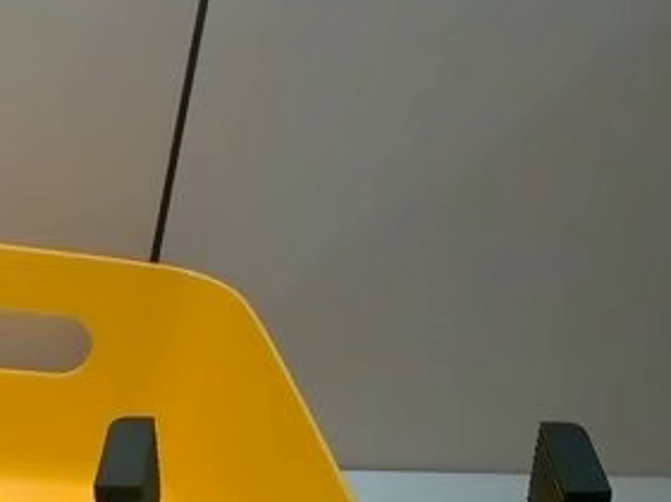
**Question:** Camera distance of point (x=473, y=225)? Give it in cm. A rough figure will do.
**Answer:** About 48 centimetres

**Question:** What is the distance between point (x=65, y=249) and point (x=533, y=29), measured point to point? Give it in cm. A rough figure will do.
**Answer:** About 24 centimetres

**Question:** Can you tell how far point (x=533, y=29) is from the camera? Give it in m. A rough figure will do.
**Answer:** About 0.44 metres

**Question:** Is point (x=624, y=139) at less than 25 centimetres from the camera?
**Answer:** No

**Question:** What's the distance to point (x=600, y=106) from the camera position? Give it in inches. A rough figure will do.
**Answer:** About 18 inches

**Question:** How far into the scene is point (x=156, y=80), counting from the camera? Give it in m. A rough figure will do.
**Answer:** About 0.40 metres

